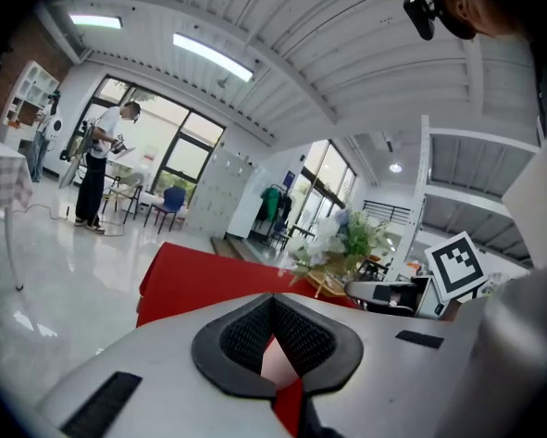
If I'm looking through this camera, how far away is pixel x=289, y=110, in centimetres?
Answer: 225 centimetres from the camera.
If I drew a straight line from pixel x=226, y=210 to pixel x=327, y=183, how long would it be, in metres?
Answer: About 4.17 metres.
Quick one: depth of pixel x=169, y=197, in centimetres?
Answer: It's roughly 205 centimetres from the lens.
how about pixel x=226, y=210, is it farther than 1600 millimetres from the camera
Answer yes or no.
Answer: Yes
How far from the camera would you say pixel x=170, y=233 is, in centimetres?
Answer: It's about 204 centimetres away.
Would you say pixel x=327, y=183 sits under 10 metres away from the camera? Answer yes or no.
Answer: Yes
